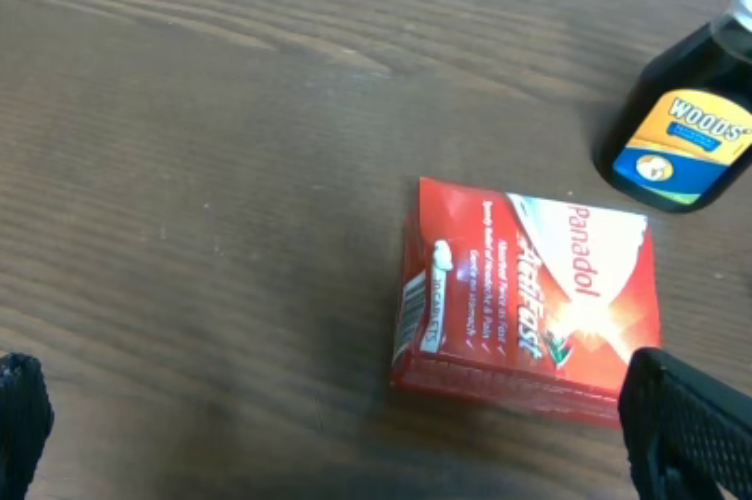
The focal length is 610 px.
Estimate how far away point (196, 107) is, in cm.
28.8
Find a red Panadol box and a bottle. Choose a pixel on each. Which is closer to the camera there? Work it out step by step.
Red Panadol box: pixel (529, 308), depth ≈ 19.4 cm
Bottle: pixel (702, 118), depth ≈ 22.1 cm
Compare the depths: 19.4 < 22.1
Closer: red Panadol box
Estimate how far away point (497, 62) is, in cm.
31.6
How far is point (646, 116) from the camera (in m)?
0.24
